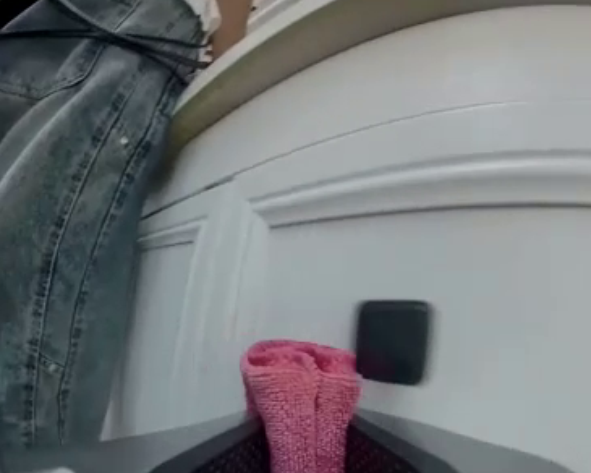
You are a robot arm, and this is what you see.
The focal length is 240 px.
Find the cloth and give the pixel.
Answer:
[300, 441]
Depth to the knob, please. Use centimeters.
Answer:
7.6 centimetres
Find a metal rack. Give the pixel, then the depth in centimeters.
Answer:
not in the image
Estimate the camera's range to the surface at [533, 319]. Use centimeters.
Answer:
5.9 centimetres
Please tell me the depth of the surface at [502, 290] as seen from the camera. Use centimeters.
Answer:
7.0 centimetres
